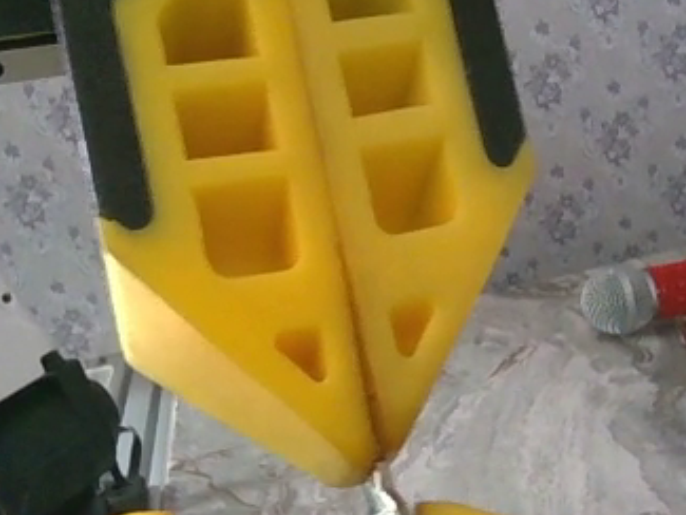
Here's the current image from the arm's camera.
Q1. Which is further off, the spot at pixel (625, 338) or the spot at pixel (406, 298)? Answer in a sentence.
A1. For the spot at pixel (625, 338) versus the spot at pixel (406, 298), the deeper object is the spot at pixel (625, 338).

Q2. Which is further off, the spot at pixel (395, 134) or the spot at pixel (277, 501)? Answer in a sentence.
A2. For the spot at pixel (395, 134) versus the spot at pixel (277, 501), the deeper object is the spot at pixel (277, 501).

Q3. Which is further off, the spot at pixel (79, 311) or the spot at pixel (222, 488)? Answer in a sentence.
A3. For the spot at pixel (79, 311) versus the spot at pixel (222, 488), the deeper object is the spot at pixel (79, 311).

